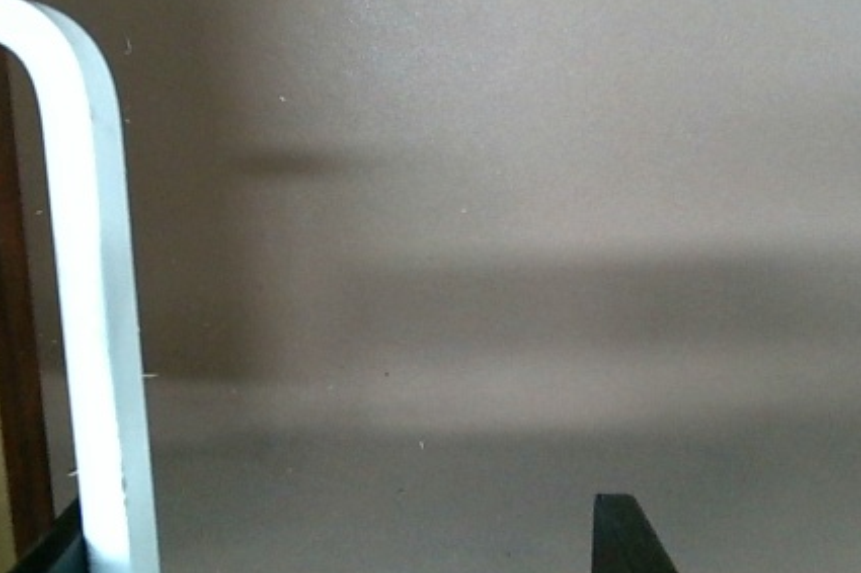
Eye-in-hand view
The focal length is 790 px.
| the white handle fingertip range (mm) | 107 |
